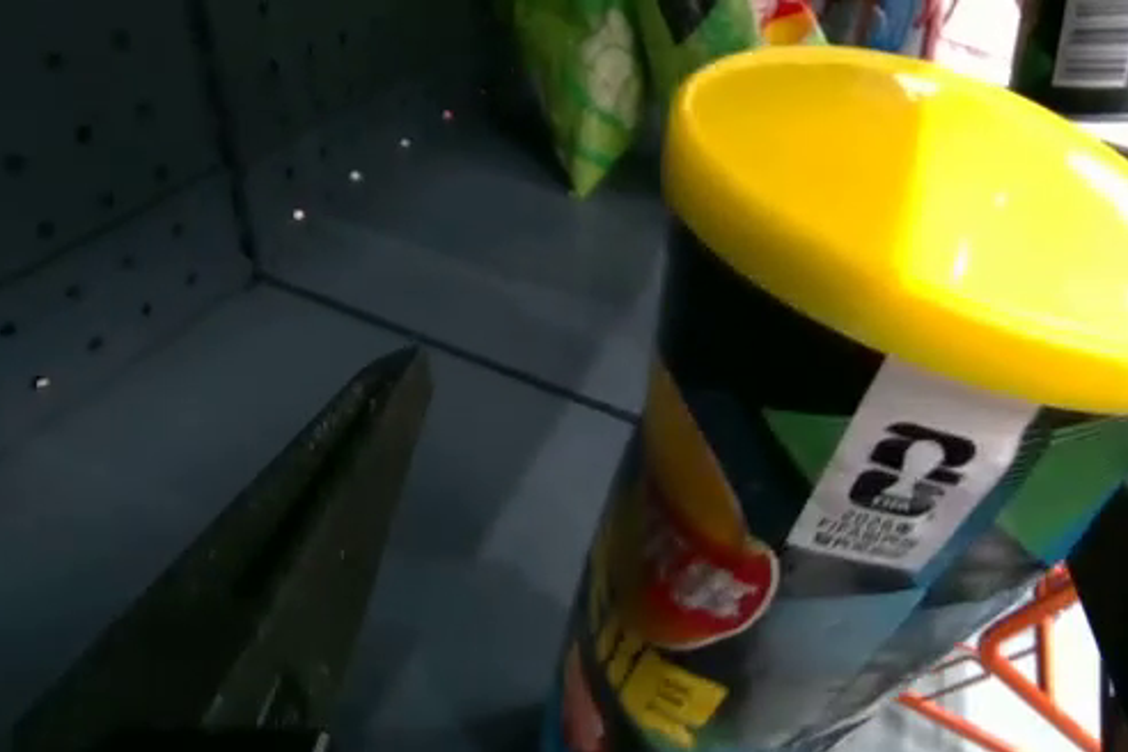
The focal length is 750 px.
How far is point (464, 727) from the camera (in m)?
0.221
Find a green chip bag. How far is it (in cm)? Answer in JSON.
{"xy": [576, 47], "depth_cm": 44.1}
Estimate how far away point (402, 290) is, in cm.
37.4
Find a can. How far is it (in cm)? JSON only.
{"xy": [952, 312], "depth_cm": 6.6}
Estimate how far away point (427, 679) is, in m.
0.228
